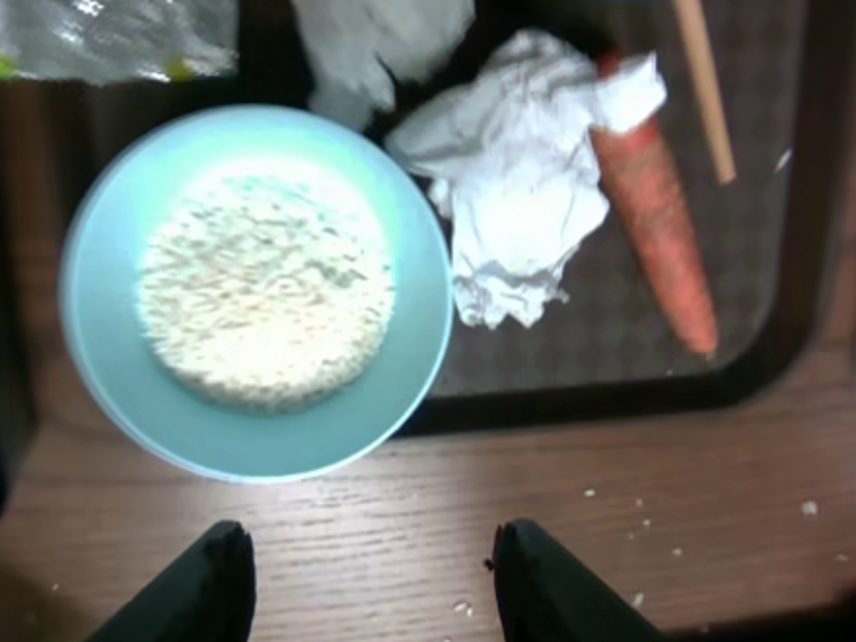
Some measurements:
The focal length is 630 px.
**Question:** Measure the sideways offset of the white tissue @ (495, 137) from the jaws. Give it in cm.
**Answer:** right: 4.2

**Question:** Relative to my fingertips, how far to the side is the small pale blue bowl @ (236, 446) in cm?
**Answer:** left: 4.5

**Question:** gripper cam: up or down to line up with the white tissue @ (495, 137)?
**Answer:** up

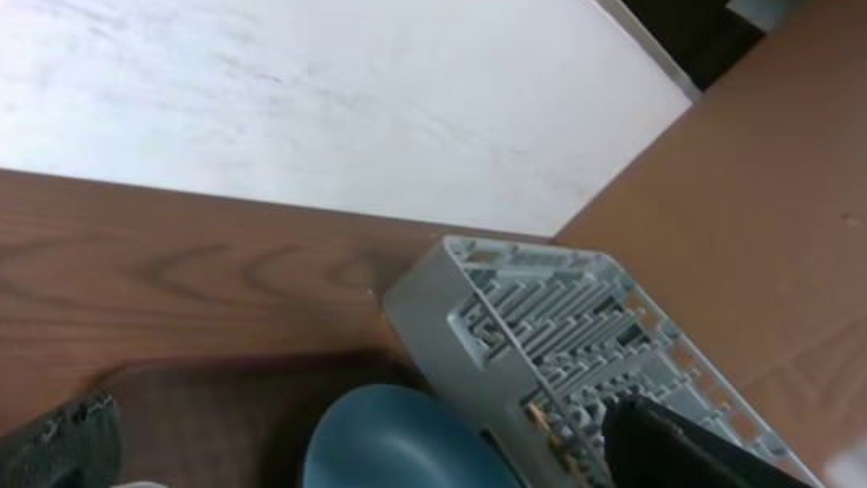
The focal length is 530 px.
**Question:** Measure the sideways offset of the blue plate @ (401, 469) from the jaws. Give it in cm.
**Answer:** right: 2.9

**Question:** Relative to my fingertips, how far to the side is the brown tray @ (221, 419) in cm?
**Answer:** left: 9.8

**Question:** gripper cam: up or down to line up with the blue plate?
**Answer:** down

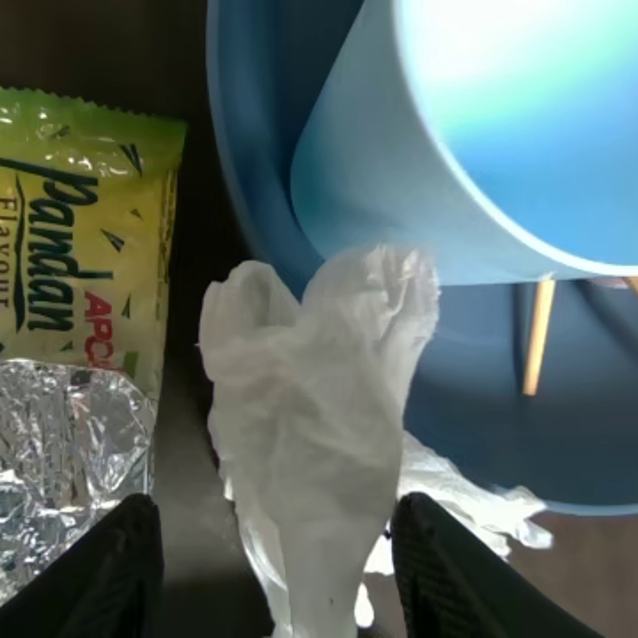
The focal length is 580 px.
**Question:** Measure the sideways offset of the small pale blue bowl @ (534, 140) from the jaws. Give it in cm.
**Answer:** right: 6.7

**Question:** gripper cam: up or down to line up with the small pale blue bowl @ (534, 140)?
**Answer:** up

